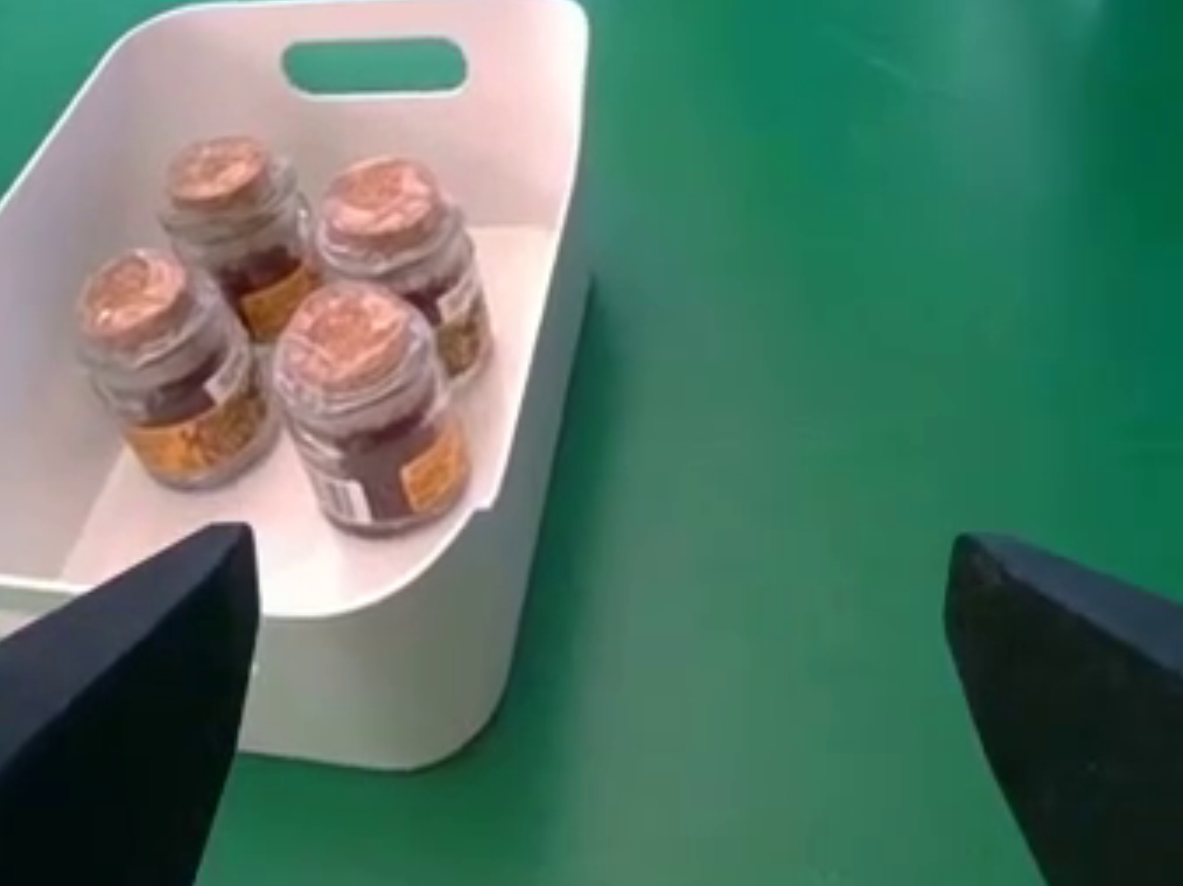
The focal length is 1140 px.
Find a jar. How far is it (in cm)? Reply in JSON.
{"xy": [372, 421], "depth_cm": 25.9}
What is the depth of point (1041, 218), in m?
0.332
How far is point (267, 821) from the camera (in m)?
0.250
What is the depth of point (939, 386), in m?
0.298
